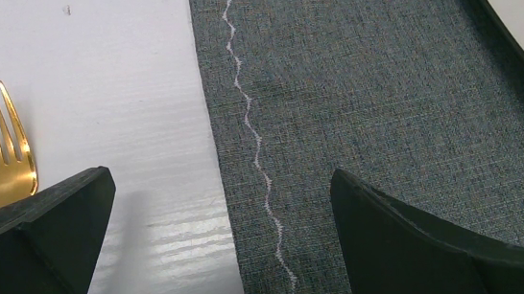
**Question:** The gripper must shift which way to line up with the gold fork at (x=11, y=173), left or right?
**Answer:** left

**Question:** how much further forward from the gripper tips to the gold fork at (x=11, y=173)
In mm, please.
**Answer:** 13

